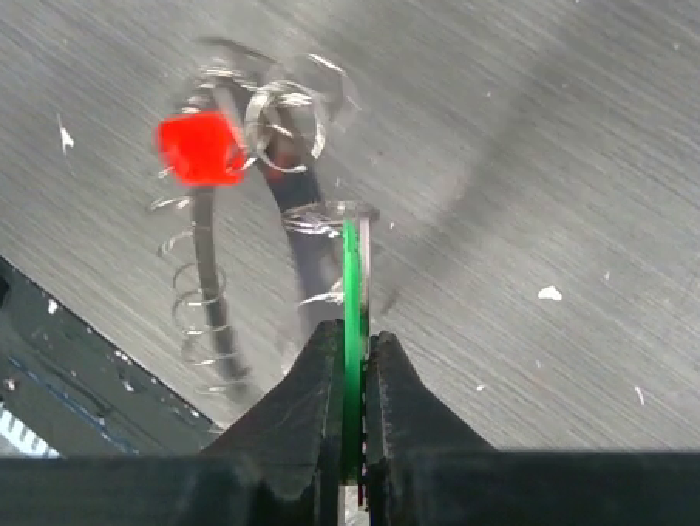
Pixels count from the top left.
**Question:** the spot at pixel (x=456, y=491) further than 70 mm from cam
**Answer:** No

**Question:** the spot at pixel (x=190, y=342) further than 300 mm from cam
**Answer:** Yes

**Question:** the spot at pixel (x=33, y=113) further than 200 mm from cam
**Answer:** Yes

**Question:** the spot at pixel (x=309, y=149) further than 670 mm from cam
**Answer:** No

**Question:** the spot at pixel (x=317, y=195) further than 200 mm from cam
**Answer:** Yes

